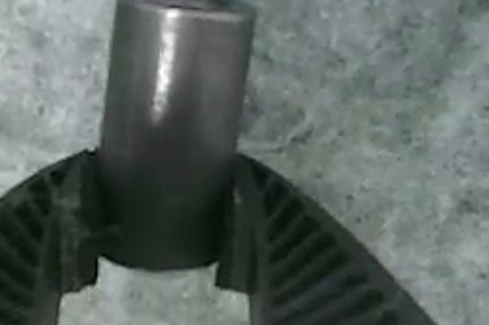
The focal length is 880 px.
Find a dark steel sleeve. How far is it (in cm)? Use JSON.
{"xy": [170, 100], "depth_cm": 11.3}
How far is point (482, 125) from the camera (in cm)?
13.6
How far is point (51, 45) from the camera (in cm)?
13.2
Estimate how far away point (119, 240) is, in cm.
11.9
